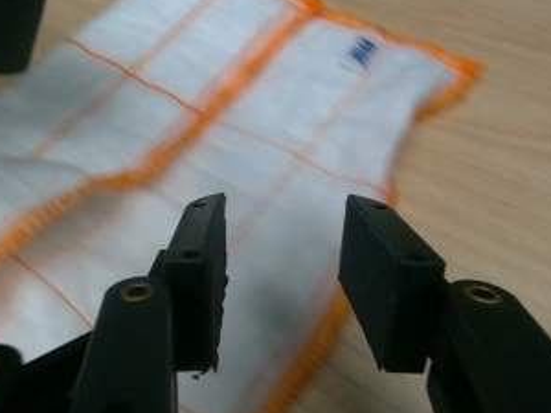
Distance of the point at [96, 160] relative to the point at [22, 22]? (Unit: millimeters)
Somewhere around 76 mm.
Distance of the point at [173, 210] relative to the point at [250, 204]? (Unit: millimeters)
Somewhere around 29 mm.
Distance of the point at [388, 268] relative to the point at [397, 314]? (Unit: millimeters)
Somewhere around 8 mm.
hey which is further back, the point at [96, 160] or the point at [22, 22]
That's the point at [96, 160].
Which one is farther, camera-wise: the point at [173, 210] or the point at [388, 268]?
The point at [173, 210] lies farther out.
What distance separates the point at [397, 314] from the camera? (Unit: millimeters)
Roughly 73 mm.
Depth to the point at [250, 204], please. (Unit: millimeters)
145 mm or so.
